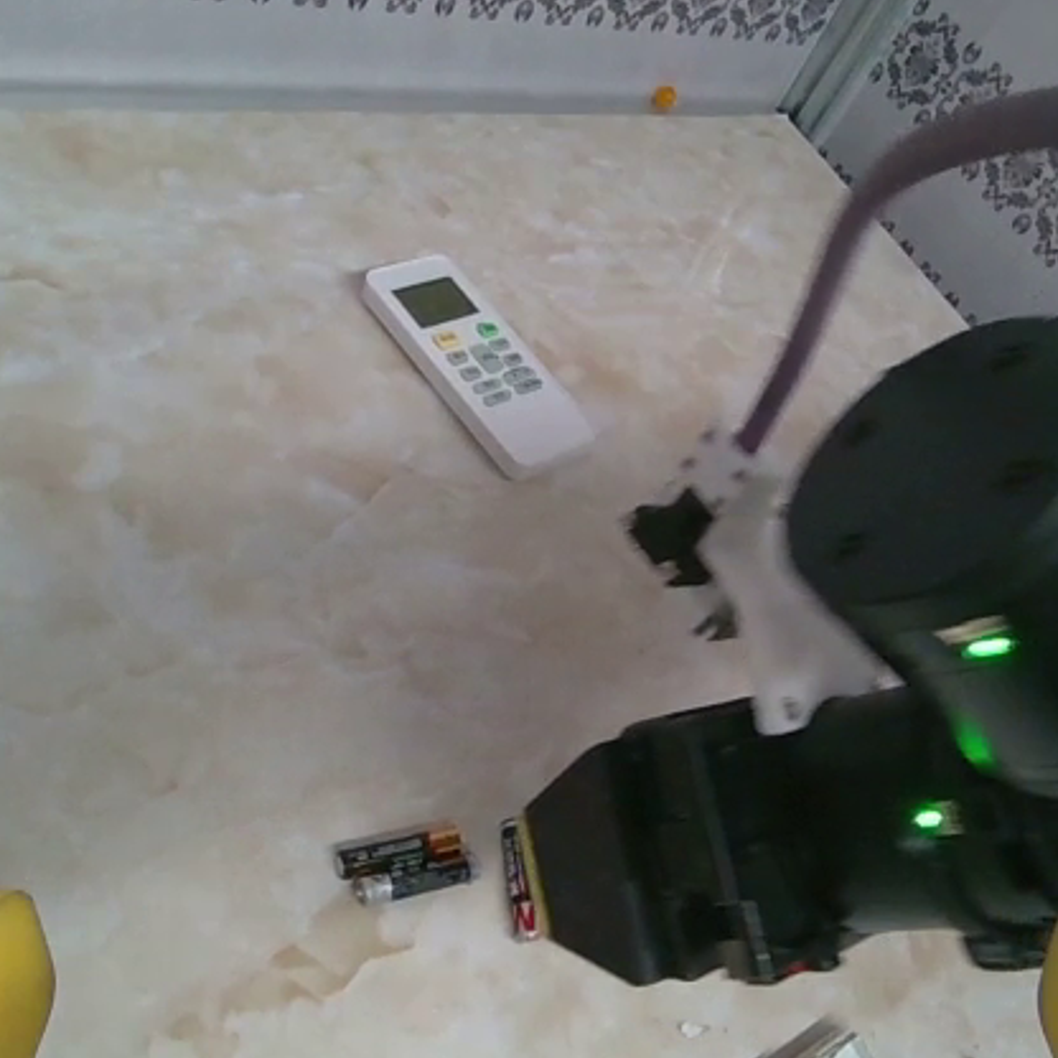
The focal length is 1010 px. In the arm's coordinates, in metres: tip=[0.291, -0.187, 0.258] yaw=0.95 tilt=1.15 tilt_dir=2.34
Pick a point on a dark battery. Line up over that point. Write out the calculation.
Dark battery: pixel (405, 848)
Spot straight below the gripper: below the image
Offset right in the image ≈ 0.043 m
Offset up in the image ≈ 0.107 m
Image right, in the arm's axes = (cos(yaw), sin(yaw)) = (cos(0.95), sin(0.95)) = (0.582, 0.813)
Image up, in the arm's axes = (-sin(yaw), cos(yaw)) = (-0.813, 0.582)
Move = offset right × image right + offset up × image up = 0.043 × (0.582, 0.813) + 0.107 × (-0.813, 0.582) = (-0.062, 0.097) m
Target = tip + move = (0.291, -0.187) + (-0.062, 0.097) = (0.229, -0.090) m
Distance to move = √((-0.062)² + 0.097²) = 0.115 m
Already lined up (within 0.02 m)? 0.115 ≥ 0.02, so no
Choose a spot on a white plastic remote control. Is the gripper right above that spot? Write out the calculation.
White plastic remote control: pixel (489, 377)
Spot straight below the gripper: below the image
Offset right in the image ≈ 0.058 m
Offset up in the image ≈ 0.339 m
Image right, in the arm's axes = (cos(yaw), sin(yaw)) = (cos(0.95), sin(0.95)) = (0.582, 0.813)
Image up, in the arm's axes = (-sin(yaw), cos(yaw)) = (-0.813, 0.582)
Move = offset right × image right + offset up × image up = 0.058 × (0.582, 0.813) + 0.339 × (-0.813, 0.582) = (-0.242, 0.244) m
Target = tip + move = (0.291, -0.187) + (-0.242, 0.244) = (0.049, 0.057) m
Distance to move = √((-0.242)² + 0.244²) = 0.344 m
Lined up (within 0.02 m)? 0.344 ≥ 0.02, so no
